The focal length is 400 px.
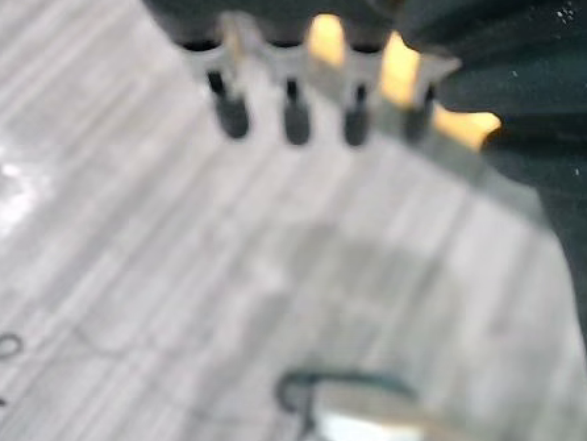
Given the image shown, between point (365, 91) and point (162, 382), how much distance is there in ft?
1.620

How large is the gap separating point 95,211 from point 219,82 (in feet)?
1.706

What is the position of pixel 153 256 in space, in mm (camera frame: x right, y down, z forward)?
(-199, 51, 577)

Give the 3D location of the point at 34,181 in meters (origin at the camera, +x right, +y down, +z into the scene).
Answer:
(-0.383, -0.059, 0.608)

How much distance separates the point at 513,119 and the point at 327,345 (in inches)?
20.06

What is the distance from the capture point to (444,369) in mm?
537

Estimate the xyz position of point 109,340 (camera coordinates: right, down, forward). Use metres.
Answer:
(-0.243, 0.159, 0.539)

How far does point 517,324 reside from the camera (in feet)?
1.834

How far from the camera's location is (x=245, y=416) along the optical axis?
513 mm

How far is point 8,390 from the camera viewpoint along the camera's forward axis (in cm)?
51.6

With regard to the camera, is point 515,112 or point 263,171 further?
point 263,171

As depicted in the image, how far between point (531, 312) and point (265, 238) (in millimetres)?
400

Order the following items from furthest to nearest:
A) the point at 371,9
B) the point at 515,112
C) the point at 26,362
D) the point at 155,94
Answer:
the point at 155,94, the point at 26,362, the point at 371,9, the point at 515,112

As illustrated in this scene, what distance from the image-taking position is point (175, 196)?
0.605 meters

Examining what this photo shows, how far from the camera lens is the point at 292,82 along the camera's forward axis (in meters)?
0.162

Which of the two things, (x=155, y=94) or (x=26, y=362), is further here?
(x=155, y=94)

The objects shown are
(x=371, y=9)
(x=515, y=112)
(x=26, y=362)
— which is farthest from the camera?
(x=26, y=362)

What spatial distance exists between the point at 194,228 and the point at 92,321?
0.592ft

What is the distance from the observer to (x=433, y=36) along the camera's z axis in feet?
0.219

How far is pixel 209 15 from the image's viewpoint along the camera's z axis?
10.5 cm

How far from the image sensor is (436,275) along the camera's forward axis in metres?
0.576

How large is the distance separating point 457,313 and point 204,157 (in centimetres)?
44.4

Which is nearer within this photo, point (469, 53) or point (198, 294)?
point (469, 53)
